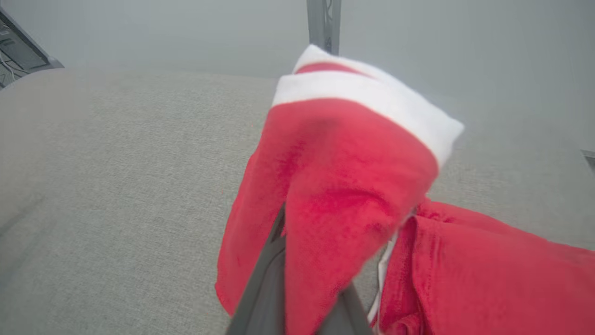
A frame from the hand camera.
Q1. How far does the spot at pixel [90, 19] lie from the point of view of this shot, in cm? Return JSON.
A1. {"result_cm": 62}

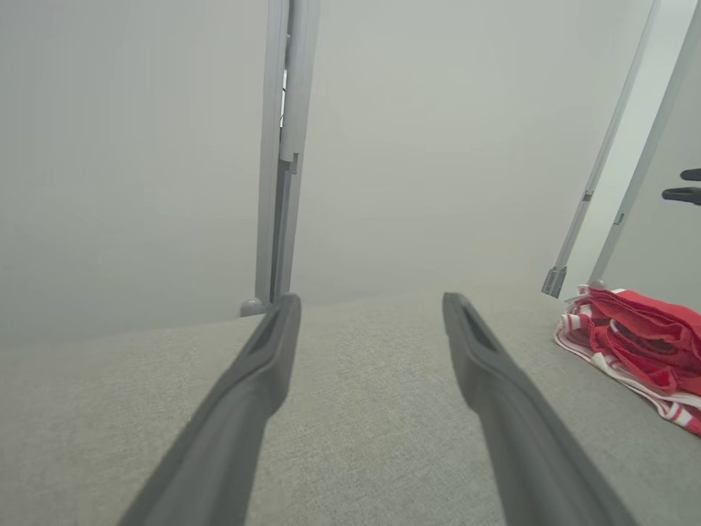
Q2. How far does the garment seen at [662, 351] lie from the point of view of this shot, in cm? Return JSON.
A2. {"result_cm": 33}

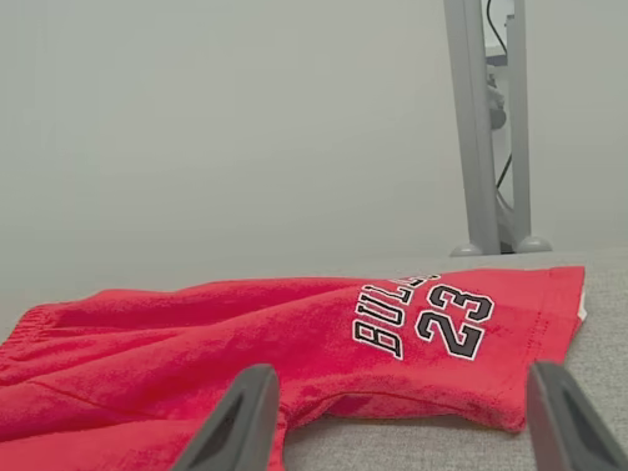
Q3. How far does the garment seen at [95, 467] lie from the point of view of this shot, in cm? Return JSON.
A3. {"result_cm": 24}

